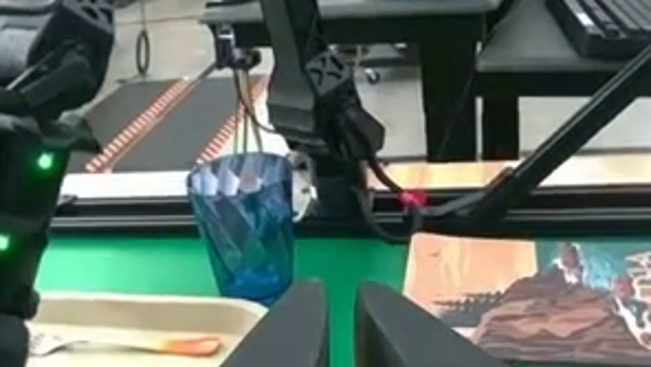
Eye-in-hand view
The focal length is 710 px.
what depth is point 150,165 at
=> 329.6 cm
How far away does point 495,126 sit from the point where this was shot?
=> 108.6 cm
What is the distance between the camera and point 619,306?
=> 54.5 cm
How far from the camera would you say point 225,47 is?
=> 121.5 cm
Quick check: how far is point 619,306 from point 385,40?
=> 58.1 cm
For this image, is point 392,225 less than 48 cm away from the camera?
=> nope
